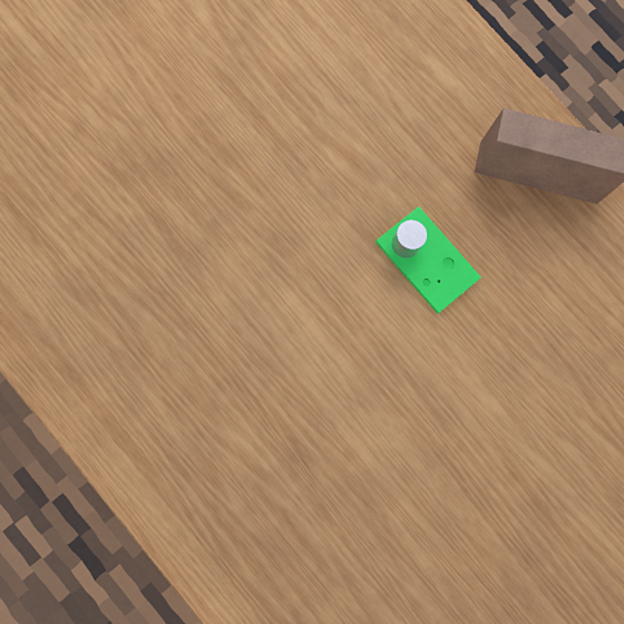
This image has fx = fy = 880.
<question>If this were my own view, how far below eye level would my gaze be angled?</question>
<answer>about 77°</answer>
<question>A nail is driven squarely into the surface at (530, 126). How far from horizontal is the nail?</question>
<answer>about 90°</answer>
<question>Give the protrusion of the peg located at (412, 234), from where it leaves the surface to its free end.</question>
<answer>about 4.1 centimetres</answer>
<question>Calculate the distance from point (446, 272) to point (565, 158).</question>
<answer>about 19.6 centimetres</answer>
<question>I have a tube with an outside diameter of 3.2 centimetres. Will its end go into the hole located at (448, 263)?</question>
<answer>no</answer>
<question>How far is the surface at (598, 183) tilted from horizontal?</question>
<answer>about 90°</answer>
